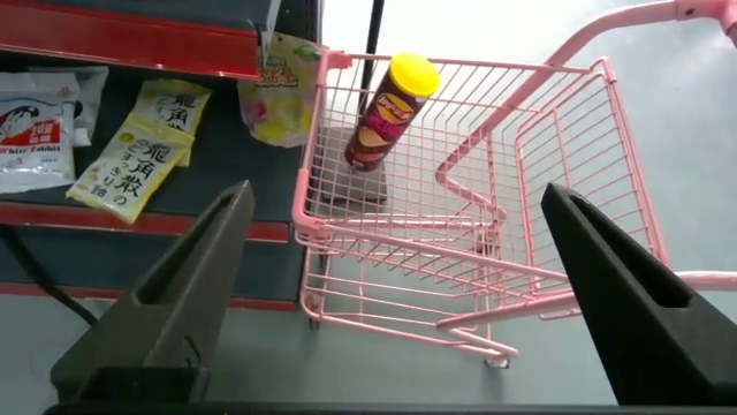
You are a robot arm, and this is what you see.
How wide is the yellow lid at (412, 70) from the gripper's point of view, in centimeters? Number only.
6.5
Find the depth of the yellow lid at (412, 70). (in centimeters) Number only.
47.6
